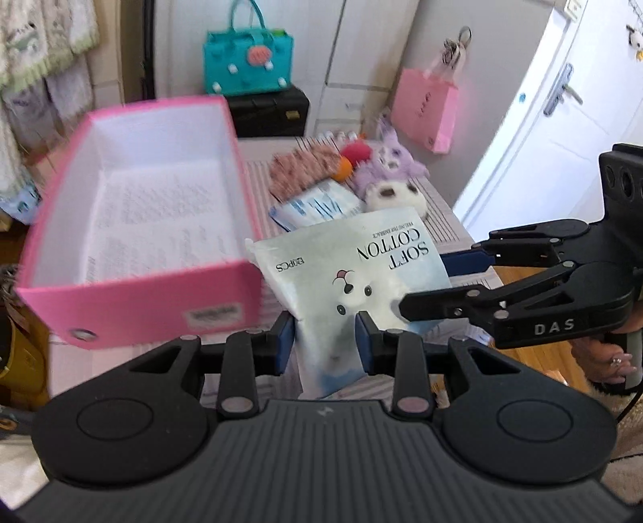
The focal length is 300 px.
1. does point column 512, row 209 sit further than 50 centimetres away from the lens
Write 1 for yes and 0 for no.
1
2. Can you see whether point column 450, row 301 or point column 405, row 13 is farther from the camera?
Point column 405, row 13.
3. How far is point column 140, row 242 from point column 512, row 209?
About 134.2 centimetres.
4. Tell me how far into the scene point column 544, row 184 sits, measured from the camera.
About 104.6 centimetres.
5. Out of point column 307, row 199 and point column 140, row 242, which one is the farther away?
Point column 307, row 199.
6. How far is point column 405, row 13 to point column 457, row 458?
About 145.4 centimetres.
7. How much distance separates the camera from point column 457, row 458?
About 4.2 centimetres.
